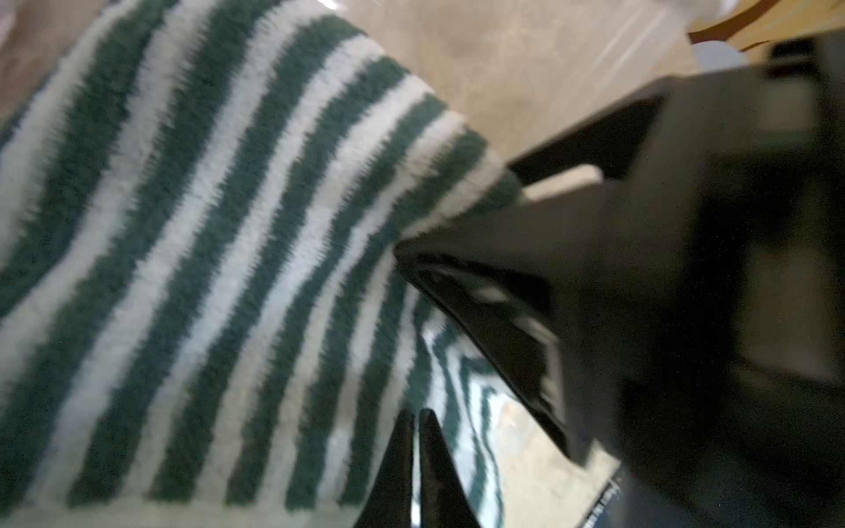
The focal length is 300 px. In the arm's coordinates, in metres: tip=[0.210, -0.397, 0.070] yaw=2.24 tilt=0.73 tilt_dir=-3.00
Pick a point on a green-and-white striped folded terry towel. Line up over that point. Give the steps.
Green-and-white striped folded terry towel: pixel (219, 237)
Where the gripper would land: (396, 405)
Gap right in the picture ≈ -0.061 m
Gap up in the picture ≈ 0.056 m
Picture right, in the arm's axes = (cos(yaw), sin(yaw)) = (cos(2.24), sin(2.24)) = (-0.620, 0.784)
Picture up, in the arm's axes = (-sin(yaw), cos(yaw)) = (-0.784, -0.620)
Move = gap right × picture right + gap up × picture up = -0.061 × (-0.620, 0.784) + 0.056 × (-0.784, -0.620) = (-0.006, -0.083) m
Goal = tip + move = (0.210, -0.397) + (-0.006, -0.083) = (0.204, -0.480) m
Length of the move = √((-0.006)² + (-0.083)²) = 0.083 m
Lined up to begin with (within 0.02 m)? 0.083 ≥ 0.02, so no
